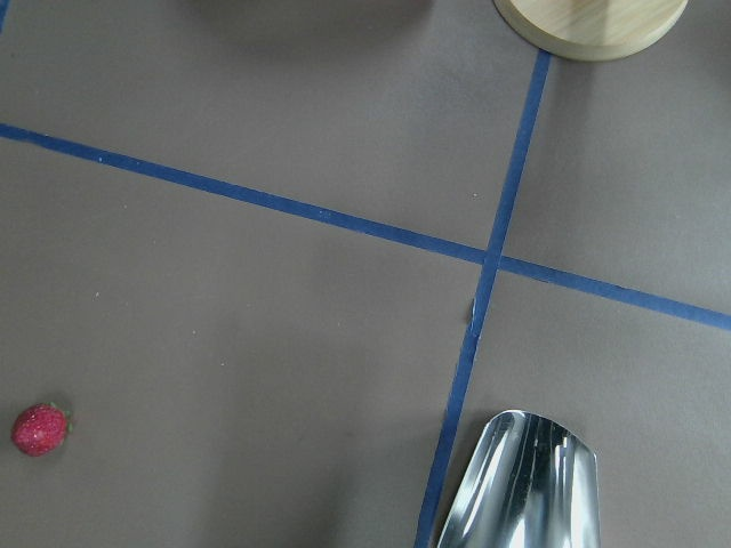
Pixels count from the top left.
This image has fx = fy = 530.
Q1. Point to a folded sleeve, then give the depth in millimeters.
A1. Folded sleeve not visible.

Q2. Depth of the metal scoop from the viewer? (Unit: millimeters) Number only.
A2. 326

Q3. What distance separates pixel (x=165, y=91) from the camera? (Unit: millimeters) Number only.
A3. 387

